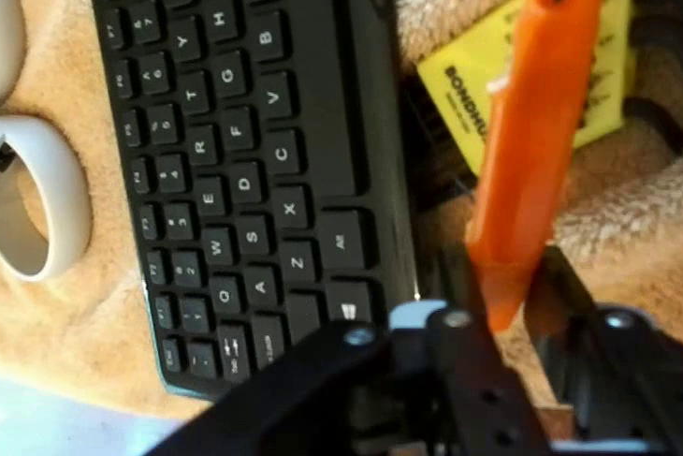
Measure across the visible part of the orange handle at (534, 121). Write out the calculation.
True size ≈ 1.6 cm
Edge pixels: (491, 112), (574, 130)
Size in the image = √((574 − 491)² + (130 − 112)²) = 85 px
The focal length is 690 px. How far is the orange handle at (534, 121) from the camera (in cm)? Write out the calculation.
Distance from the camera = focal length × true size / size in the image = 690 × 1.6 / 85 = 13.0 cm
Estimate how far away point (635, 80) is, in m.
0.190
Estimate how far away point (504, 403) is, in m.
0.096
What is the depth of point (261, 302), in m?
0.246
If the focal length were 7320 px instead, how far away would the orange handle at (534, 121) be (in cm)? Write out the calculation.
Distance from the camera = focal length × true size / size in the image = 7320 × 1.6 / 85 = 137.8 cm
